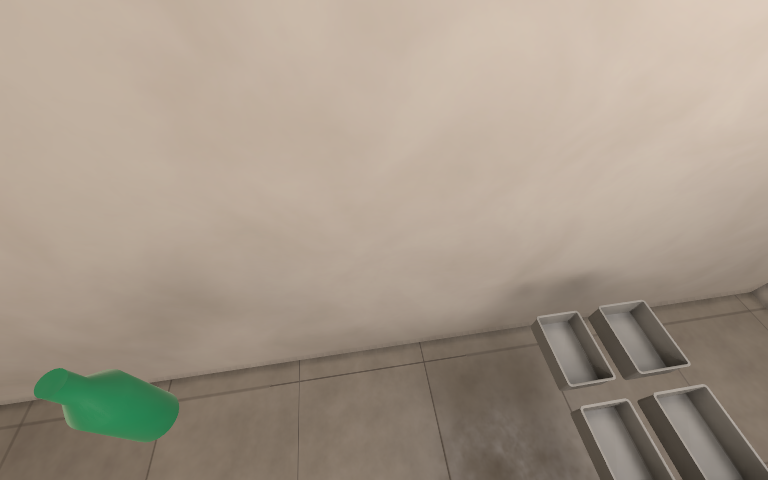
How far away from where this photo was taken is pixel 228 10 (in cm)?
44.2

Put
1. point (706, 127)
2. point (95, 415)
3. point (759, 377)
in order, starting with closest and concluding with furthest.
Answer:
point (95, 415)
point (706, 127)
point (759, 377)

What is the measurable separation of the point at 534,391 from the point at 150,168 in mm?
1652

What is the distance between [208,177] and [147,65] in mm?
219

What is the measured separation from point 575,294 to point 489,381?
0.56 meters

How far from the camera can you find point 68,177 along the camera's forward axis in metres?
0.60

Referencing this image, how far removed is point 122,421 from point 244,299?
485 millimetres

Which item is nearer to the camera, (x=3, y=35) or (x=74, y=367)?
(x=3, y=35)

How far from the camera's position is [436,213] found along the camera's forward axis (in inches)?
33.30

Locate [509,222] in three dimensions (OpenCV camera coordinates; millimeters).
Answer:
(369, -51, 926)

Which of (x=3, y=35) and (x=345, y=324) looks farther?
(x=345, y=324)

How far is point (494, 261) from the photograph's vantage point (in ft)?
3.57

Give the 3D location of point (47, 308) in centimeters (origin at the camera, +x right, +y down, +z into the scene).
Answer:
(-97.8, 19.9, 91.6)

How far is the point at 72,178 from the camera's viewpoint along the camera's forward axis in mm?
607

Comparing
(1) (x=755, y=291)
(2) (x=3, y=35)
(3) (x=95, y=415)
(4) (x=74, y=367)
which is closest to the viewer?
(2) (x=3, y=35)

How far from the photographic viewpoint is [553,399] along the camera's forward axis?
1433mm

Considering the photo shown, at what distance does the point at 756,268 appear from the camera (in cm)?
150.5

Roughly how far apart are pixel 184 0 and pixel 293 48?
0.15 m

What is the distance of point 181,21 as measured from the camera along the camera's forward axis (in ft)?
1.46

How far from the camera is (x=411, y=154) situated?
26.86 inches

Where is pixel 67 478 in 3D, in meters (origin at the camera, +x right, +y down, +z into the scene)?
(-1.264, 0.953, 1.259)

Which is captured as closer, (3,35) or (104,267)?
(3,35)

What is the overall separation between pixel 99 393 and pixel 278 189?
1.567 ft
